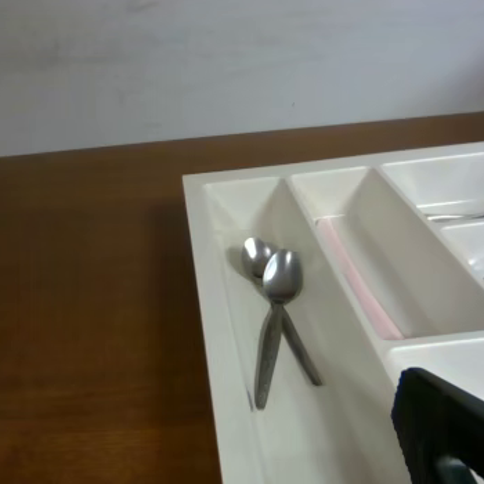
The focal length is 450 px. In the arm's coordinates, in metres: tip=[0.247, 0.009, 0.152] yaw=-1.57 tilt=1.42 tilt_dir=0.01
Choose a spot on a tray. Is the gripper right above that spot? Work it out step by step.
Tray: at (397, 267)
Going straight down, the gripper lands: below the picture
Offset right in the picture ~ 0.158 m
Offset up in the picture ~ 0.220 m
Picture right, in the arm's axes = (cos(yaw), sin(yaw)) = (cos(-1.57), sin(-1.57)) = (0.001, -1.000)
Picture up, in the arm's axes = (-sin(yaw), cos(yaw)) = (1.000, 0.001)
Move = offset right * picture right + offset up * picture up = 0.158 * (0.001, -1.000) + 0.220 * (1.000, 0.001) = (0.220, -0.158) m
Target = tip + move = (0.247, 0.009) + (0.220, -0.158) = (0.467, -0.149) m
Length of the move = sqrt(0.220**2 + (-0.158)**2) = 0.271 m
Lined up (within 0.02 m)? 0.271 >= 0.02, so no
